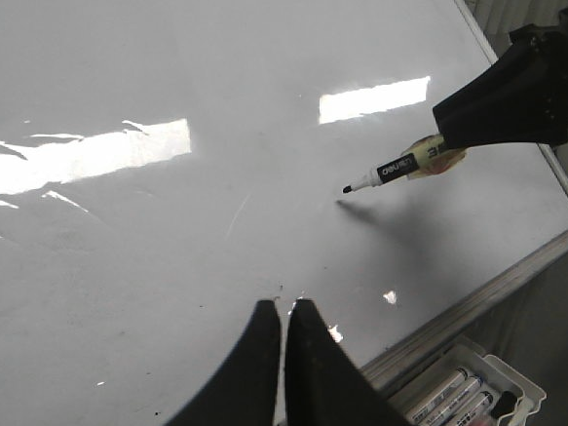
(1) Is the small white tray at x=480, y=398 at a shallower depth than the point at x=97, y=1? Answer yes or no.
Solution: no
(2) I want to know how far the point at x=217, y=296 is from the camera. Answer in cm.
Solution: About 28.0 cm.
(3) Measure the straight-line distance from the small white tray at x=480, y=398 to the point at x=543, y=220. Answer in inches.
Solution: About 7.8 in apart.
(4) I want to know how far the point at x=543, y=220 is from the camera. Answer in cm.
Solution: About 49.2 cm from the camera.
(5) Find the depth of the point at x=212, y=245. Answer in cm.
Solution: Maybe 28.9 cm.
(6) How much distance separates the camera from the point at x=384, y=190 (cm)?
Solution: About 38.0 cm.
